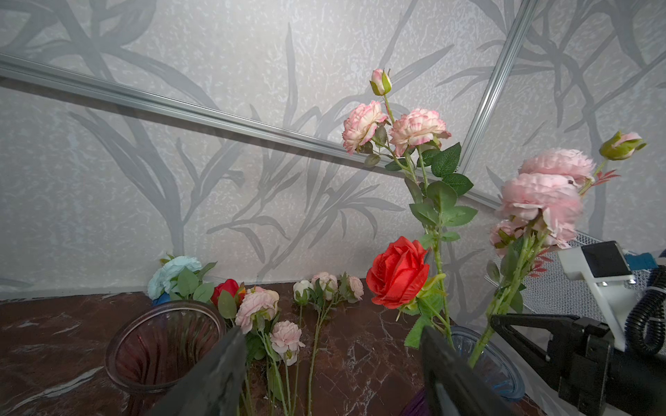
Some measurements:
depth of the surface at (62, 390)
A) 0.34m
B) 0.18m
A)
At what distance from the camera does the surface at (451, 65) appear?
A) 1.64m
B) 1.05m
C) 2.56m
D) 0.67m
D)
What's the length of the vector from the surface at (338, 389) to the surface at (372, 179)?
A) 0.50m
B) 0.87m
A)
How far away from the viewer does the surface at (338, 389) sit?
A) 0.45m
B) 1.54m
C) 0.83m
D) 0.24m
A)
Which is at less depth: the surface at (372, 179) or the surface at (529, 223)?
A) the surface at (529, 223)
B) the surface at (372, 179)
A)
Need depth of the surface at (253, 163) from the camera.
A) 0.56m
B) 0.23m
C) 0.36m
A)
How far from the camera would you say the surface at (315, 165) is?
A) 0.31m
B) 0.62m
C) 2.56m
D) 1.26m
B)
